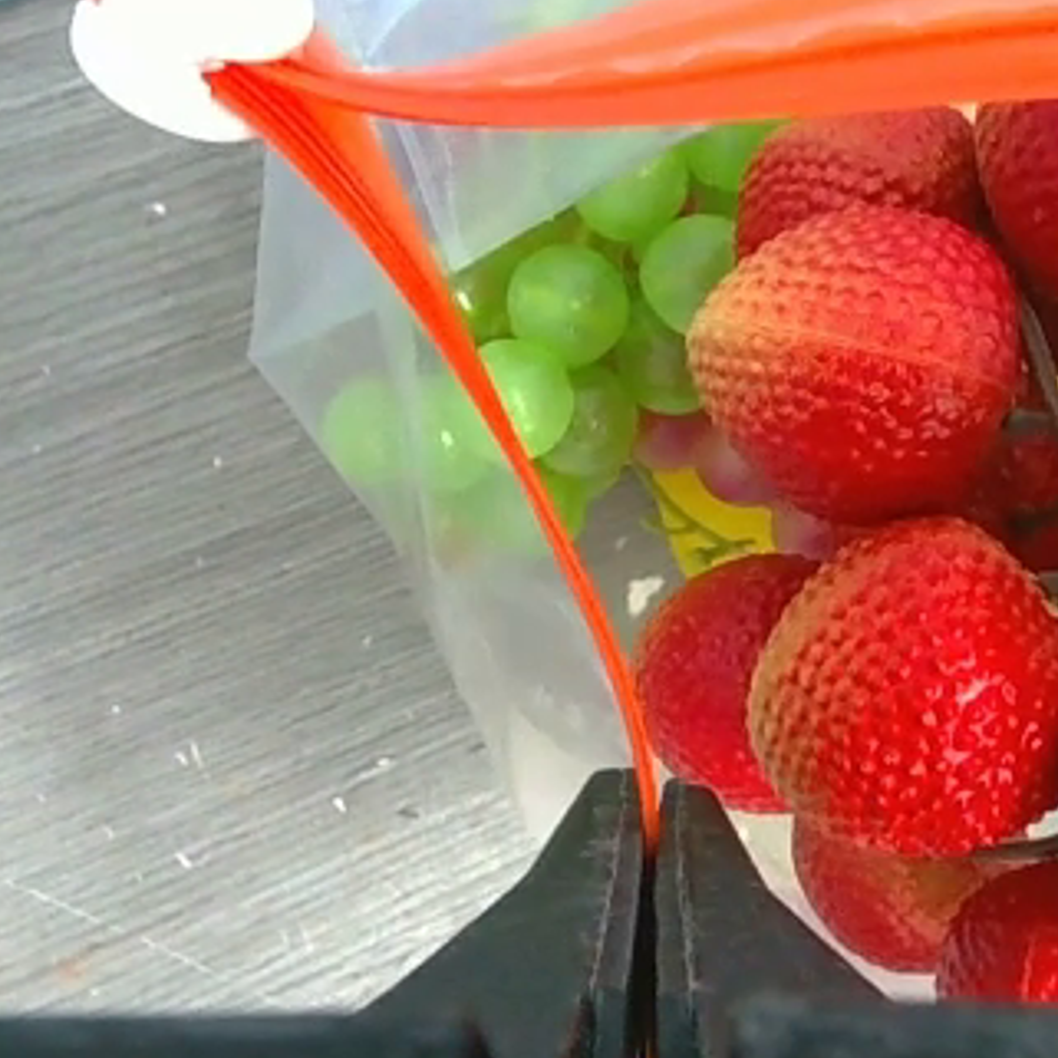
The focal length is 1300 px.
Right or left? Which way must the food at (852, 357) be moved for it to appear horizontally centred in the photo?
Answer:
left
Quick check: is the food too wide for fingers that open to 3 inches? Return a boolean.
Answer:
false
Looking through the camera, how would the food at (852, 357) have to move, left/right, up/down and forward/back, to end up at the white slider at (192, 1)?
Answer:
2.1 inches to the left / 0.6 inches up / 1.7 inches back
